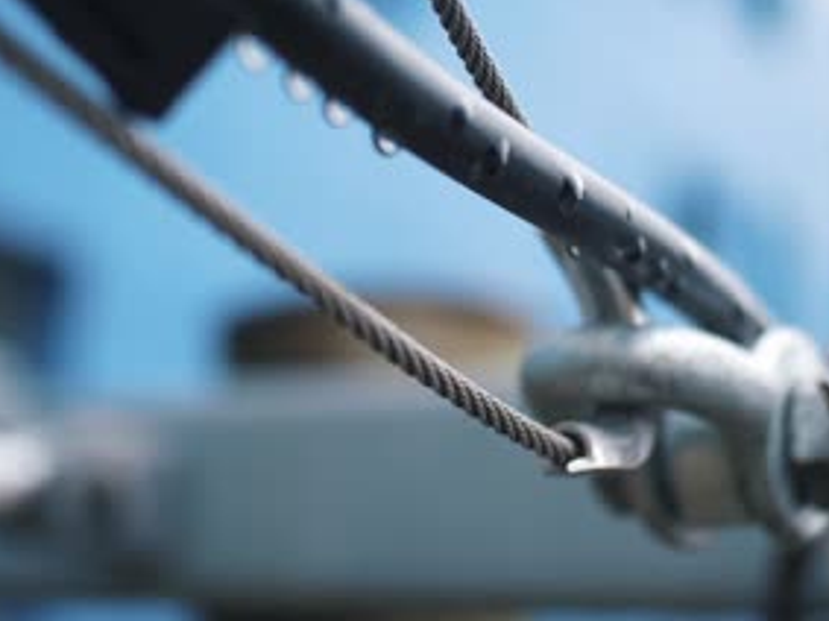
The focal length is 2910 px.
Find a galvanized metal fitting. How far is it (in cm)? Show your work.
Location: (692, 420)
Endpoints: (537, 350), (824, 514)
Size in pixels = √((824 − 537)² + (514 − 350)²) = 331 px
True size ≈ 6.0 cm
Distance = focal length × true size / size in pixels = 2910 × 6.0 / 331 = 52.7 cm
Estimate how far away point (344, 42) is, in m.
0.435
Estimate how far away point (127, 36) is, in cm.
47.2
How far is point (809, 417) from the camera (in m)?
0.540
